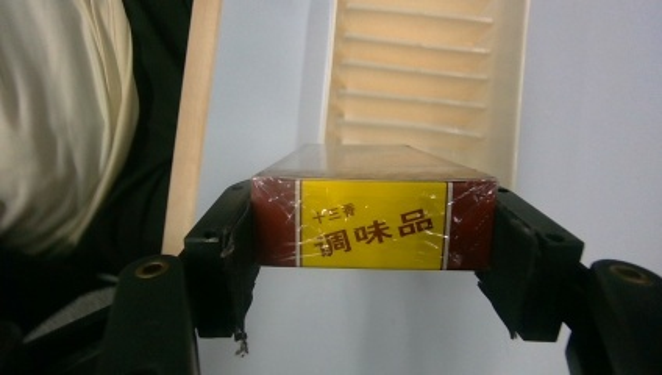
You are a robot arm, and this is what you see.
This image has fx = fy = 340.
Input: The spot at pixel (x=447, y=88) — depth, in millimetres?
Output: 281
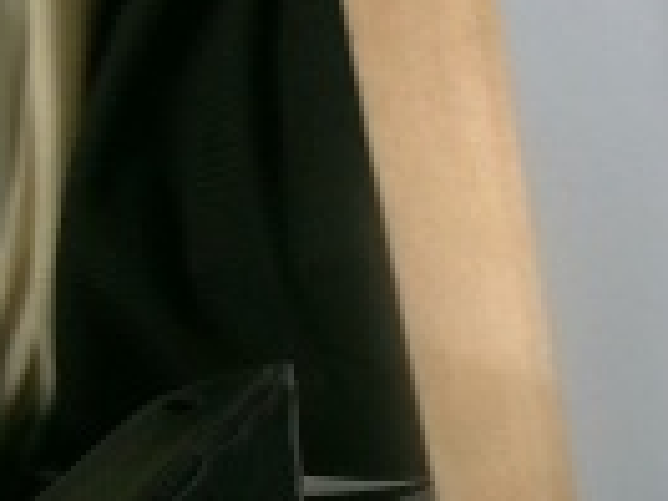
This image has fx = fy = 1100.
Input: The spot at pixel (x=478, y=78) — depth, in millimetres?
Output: 211
